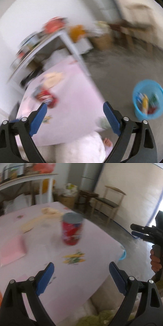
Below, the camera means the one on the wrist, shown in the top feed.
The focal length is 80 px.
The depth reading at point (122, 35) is 96.4 cm.
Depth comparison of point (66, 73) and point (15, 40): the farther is point (15, 40).
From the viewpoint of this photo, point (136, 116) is 44.3 cm away.
